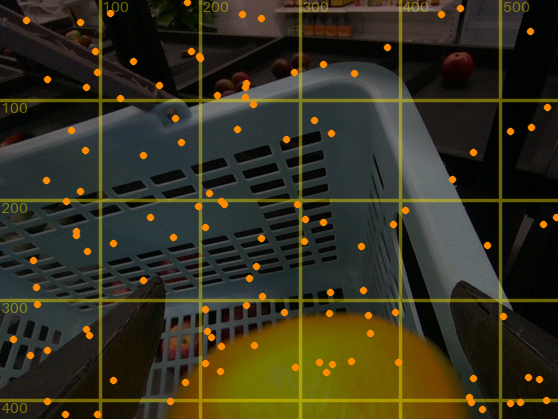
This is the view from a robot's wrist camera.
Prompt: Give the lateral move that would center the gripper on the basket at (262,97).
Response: left 1.8 cm

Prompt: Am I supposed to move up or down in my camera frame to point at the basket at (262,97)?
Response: up

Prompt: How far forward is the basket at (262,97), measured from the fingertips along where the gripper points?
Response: roughly 13.2 cm

